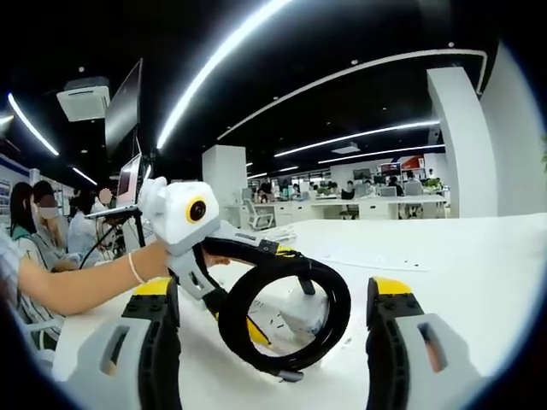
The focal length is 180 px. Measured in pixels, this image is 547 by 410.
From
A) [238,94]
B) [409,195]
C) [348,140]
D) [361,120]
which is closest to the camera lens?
[238,94]

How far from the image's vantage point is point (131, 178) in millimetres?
682

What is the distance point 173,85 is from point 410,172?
5197 millimetres

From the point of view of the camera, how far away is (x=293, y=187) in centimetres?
498.1

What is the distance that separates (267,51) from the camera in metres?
1.71

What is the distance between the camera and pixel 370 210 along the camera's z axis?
203.1 cm

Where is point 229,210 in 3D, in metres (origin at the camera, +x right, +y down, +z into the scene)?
(-1.161, 0.175, 4.800)

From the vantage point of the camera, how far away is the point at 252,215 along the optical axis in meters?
3.50

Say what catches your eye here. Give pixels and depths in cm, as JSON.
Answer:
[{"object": "paper sheet", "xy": [376, 258], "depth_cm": 37.0}]

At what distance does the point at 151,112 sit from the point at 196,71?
1467mm

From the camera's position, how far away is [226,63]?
1.87 meters

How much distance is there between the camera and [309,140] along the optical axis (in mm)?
4876

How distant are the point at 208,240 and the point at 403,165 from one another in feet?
18.73

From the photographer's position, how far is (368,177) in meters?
4.66

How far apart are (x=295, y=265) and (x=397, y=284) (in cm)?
6.9

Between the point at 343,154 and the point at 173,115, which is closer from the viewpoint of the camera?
the point at 173,115

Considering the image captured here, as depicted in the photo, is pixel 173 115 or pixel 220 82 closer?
pixel 220 82

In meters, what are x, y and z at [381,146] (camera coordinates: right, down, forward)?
(3.341, -1.766, 4.599)
